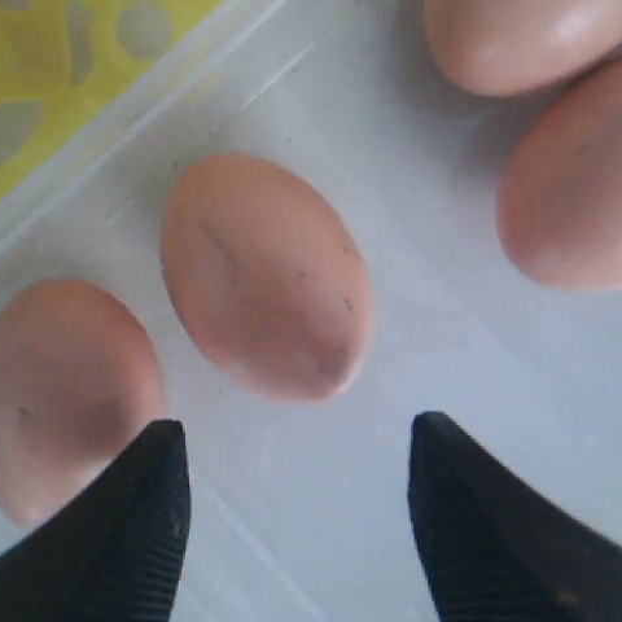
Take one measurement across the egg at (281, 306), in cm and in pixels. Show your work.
Physical size ≈ 5.9 cm
Edge pixels: (199, 162), (332, 395)
Size in the image = √((332 − 199)² + (395 − 162)²) = 268 px
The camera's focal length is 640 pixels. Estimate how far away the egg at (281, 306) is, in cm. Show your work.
Distance = focal length × physical size ÷ size in the image = 640 × 5.9 ÷ 268 = 14.1 cm
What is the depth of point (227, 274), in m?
0.13
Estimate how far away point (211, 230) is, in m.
0.13
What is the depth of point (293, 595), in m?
0.18
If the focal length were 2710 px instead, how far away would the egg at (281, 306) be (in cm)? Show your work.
Distance = focal length × physical size ÷ size in the image = 2710 × 5.9 ÷ 268 = 59.7 cm
